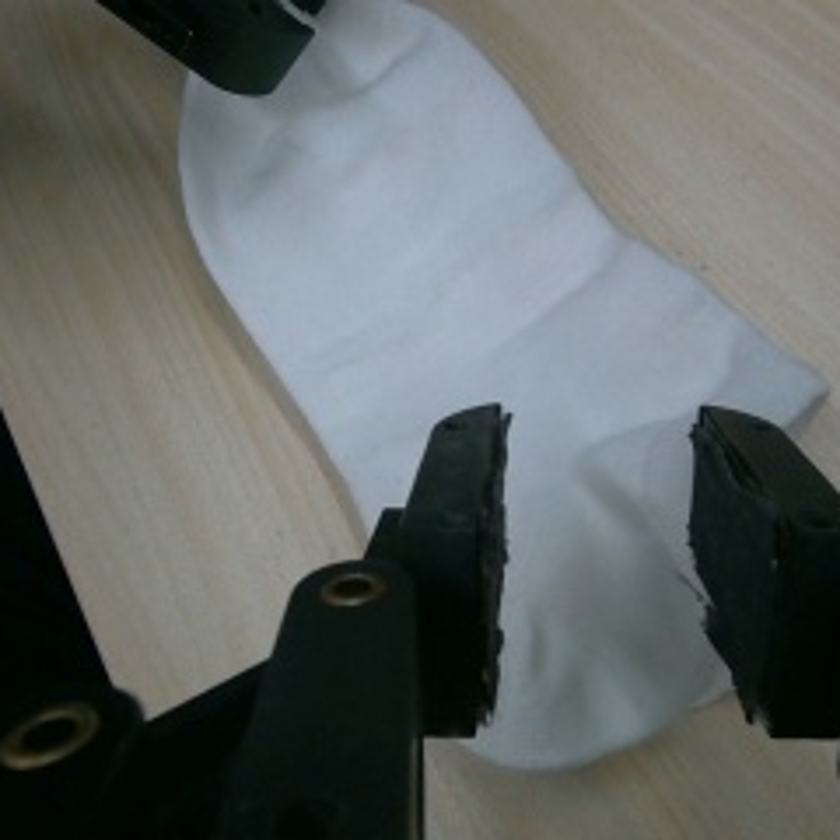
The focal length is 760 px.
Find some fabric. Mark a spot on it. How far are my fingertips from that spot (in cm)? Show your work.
Where the fingertips would meet: at (594, 463), depth: about 11.2 cm
Fabric: at (439, 288), depth: about 17.3 cm
Forward = object depth - fingertip depth = 17.3 - 11.2 = 6.1 cm
Right of the fingertips: about -3.0 cm
Down from the fingertips: about -3.6 cm
Straight-line distance = sqrt(forward^2 + right^2 + down^2) = sqrt(6.1^2 + (-3.0)^2 + (-3.6)^2) = 7.7 cm
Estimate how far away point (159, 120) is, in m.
0.209
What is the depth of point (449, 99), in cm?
18.4
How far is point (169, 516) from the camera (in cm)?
16.6
